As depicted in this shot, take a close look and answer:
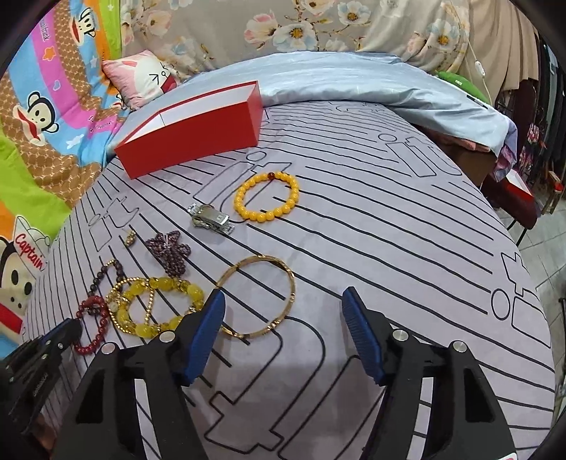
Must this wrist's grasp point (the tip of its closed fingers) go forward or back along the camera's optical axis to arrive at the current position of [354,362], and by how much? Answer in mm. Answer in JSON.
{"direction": "back", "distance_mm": 25}

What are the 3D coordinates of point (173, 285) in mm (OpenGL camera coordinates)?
(-87, -37, -153)

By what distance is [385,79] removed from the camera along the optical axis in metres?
0.439

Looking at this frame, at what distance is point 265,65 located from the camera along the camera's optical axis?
77.8 centimetres

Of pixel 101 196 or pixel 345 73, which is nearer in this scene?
pixel 101 196

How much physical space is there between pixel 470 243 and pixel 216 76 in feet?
3.472

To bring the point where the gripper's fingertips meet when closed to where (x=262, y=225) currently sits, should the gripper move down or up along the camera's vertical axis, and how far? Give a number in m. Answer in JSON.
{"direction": "up", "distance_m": 0.047}

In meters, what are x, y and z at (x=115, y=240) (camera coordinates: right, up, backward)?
(-0.198, -0.003, -0.201)

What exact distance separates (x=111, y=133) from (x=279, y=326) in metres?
0.696

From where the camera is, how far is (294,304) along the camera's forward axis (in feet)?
0.442

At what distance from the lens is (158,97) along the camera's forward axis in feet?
2.430

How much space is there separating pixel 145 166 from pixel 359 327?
0.349 meters

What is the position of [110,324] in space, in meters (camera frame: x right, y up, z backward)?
(-0.151, -0.075, -0.135)

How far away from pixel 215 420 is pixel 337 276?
12.1cm

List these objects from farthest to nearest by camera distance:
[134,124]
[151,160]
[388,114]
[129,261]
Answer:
[134,124], [388,114], [151,160], [129,261]

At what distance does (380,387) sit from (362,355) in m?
0.038

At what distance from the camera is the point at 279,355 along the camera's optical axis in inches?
4.52

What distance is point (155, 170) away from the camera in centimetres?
28.8

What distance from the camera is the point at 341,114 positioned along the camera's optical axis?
31.9 cm

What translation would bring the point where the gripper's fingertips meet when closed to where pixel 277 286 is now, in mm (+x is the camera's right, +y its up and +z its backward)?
(-5, 4, -15)

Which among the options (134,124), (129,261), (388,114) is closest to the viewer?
(129,261)

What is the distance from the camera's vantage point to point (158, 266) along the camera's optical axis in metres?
0.170

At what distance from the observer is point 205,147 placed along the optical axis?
27.1cm

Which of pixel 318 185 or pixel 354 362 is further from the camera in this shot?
pixel 318 185

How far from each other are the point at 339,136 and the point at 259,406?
29.6cm

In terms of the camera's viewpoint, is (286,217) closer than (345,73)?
Yes

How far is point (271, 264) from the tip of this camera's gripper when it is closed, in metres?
0.034
